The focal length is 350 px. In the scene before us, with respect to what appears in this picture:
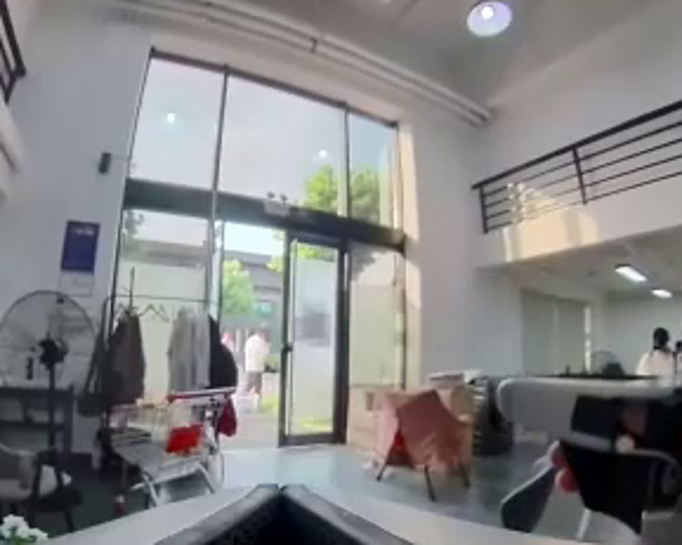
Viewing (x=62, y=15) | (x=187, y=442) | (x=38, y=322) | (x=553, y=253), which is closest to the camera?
(x=187, y=442)

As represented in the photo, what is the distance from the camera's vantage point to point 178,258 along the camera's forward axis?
11.335 feet

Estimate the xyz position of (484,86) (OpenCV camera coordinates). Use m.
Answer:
(2.413, -3.050, 5.583)

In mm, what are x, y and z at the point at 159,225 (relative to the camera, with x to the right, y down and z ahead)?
(-1866, -531, 3397)

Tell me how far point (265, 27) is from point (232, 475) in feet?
16.34

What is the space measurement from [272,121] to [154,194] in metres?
1.86

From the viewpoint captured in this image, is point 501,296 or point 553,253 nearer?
point 553,253

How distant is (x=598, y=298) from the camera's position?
751.7 centimetres

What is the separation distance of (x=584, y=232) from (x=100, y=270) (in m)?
5.54

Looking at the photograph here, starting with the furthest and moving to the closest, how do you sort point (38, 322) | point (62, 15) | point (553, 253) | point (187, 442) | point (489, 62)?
point (489, 62) → point (553, 253) → point (62, 15) → point (38, 322) → point (187, 442)

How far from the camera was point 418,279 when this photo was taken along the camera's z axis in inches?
189.18

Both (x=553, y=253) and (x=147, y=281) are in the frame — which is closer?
(x=147, y=281)

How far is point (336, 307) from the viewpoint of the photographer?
449.5 cm

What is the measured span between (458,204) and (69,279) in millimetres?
5232

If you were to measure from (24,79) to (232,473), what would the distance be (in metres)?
4.55

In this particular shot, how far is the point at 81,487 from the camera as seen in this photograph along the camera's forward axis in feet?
6.54

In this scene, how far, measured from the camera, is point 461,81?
593.1cm

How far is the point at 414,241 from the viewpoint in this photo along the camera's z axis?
4.98 m

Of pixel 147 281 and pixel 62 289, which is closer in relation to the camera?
pixel 62 289

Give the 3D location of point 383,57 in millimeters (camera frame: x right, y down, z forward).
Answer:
(657, -2947, 4666)

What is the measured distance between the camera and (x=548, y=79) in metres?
4.92

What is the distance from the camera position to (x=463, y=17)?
497.5 cm

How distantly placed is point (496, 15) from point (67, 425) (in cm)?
650.8
